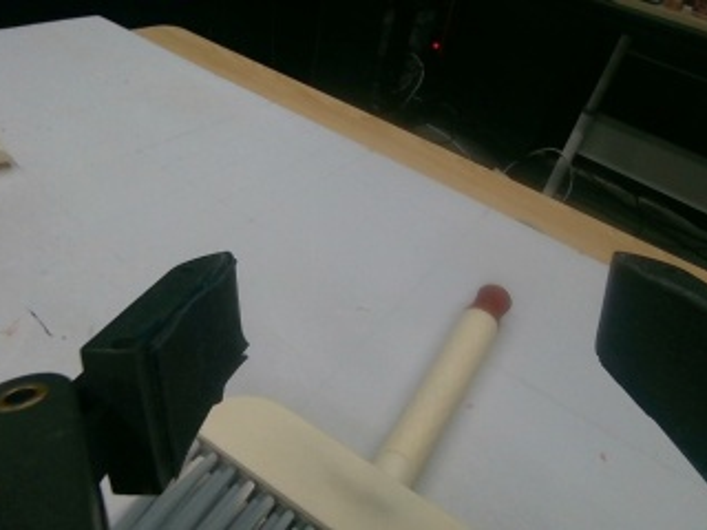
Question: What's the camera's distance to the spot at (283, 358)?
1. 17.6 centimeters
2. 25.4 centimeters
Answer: 2. 25.4 centimeters

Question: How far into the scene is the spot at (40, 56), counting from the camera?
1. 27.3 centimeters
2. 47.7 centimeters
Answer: 2. 47.7 centimeters

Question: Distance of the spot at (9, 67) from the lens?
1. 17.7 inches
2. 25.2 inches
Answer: 1. 17.7 inches

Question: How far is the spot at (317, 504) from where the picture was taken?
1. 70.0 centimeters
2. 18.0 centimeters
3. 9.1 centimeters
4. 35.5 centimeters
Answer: 2. 18.0 centimeters

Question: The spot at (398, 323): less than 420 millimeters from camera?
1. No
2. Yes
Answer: 2. Yes

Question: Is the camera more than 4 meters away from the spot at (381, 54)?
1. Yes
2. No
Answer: 2. No

